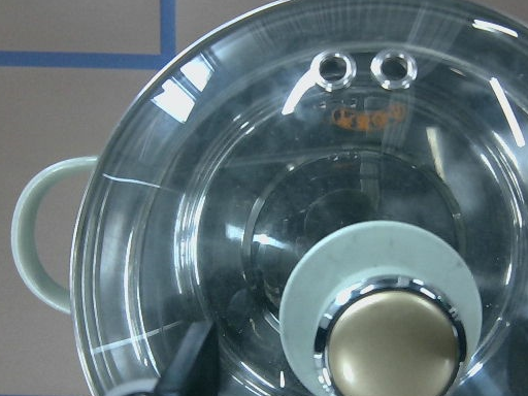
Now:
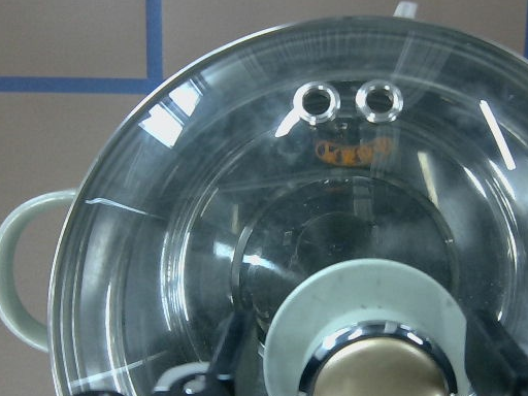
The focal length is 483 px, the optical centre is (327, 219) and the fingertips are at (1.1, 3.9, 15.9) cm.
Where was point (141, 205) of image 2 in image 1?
[156, 179]
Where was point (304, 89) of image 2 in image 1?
[321, 56]
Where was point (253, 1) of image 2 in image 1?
out of view
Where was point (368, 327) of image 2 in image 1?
[382, 281]
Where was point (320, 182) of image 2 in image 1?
[328, 158]
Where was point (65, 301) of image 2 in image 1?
[86, 269]
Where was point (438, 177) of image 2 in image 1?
[446, 153]
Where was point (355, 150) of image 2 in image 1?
[370, 116]
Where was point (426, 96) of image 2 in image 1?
[437, 68]
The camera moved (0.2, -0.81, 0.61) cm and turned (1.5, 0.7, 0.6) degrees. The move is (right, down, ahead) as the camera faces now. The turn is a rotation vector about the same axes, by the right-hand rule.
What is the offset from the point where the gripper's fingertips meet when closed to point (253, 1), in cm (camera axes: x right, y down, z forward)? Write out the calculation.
Match in image 1: out of view, so can't triangulate
Depth ≈ 30.2 cm
Right of the camera = (x − centre x) × depth / focal length = (253 − 327) × 30.2 / 483 = -4.6 cm
Down from the camera = (y − centre y) × depth / focal length = (1 − 219) × 30.2 / 483 = -13.6 cm
Offset = (right, down, depth) − fingertips = (-4.6, -13.6, 30.2) − (1.1, 3.9, 15.9) = (-5.7, -17.5, 14.3) cm
Between the fingers? no
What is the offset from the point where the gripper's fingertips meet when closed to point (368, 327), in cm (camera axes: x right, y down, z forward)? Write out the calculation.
Match in image 1: (382, 281)
Lens distortion: small
With the camera's turn undone = (382, 281) rotated by (-1.5, -0.7, -0.6) degrees = (377, 293)
Disparity in y = 293 − 327 = -34 px
Pixels from centre = 293 − 219 = 74 px
Depth = (focal length × move down − pixels from centre × move ahead) / disparity = (483 × (-0.81) − 74 × 0.61) / (-34) = (-391.23 − 45.14) / (-34) = -436.37 / (-34) = 12.8 cm
Right of the camera = (x − centre x) × depth / focal length = (368 − 327) × 12.8 / 483 = 1.1 cm
Down from the camera = (y − centre y) × depth / focal length = (327 − 219) × 12.8 / 483 = 2.9 cm
Offset = (right, down, depth) − fingertips = (1.1, 2.9, 12.8) − (1.1, 3.9, 15.9) = (0.0, -1.0, -3.1) cm
Between the fingers? maybe
